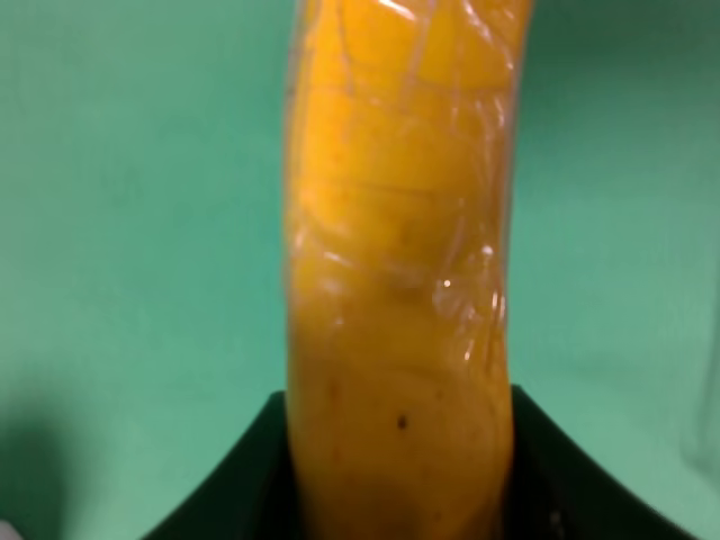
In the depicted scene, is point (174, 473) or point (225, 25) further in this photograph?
point (174, 473)

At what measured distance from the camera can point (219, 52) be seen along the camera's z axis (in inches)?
11.17

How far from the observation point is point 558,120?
28.4 centimetres

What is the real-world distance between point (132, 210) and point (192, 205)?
26 millimetres

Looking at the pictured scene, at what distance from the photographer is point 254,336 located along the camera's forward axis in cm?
29.7

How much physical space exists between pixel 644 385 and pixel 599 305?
4.0cm

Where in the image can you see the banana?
(399,281)

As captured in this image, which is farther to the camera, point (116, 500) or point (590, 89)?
point (116, 500)

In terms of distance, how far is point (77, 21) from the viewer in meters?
0.28

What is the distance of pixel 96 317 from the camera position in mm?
297

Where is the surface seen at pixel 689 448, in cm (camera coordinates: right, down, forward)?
(14.3, 7.9, 30.0)

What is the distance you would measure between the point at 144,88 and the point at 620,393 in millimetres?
239

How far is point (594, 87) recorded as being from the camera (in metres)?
0.28

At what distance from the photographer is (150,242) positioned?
11.54 inches

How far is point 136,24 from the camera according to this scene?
0.928ft

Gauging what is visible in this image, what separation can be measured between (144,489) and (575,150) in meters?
0.24

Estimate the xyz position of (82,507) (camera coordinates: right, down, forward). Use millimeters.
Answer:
(-123, 107, 307)
